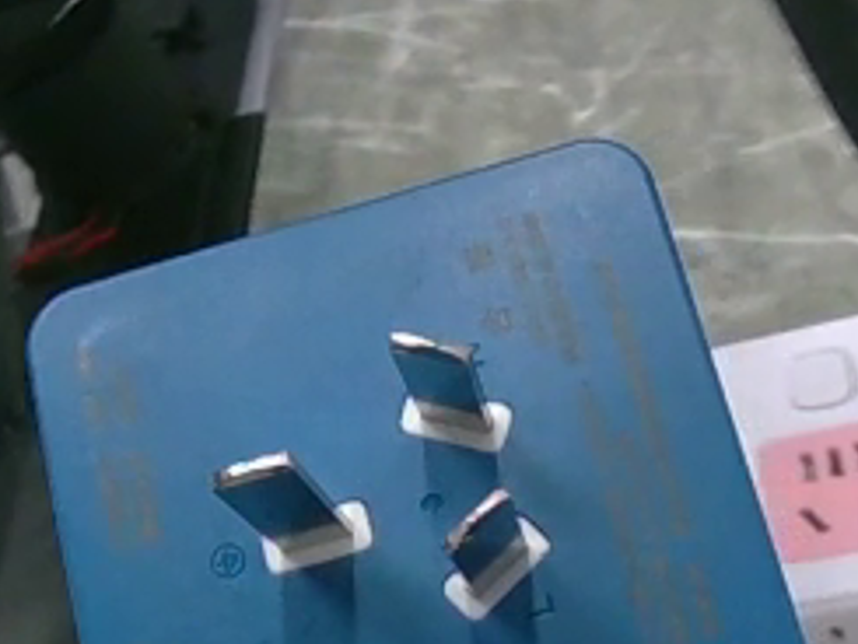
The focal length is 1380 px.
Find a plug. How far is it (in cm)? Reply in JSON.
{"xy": [425, 586], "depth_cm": 11.6}
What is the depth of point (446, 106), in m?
0.47
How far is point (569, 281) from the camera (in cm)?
12.2
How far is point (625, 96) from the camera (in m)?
0.44
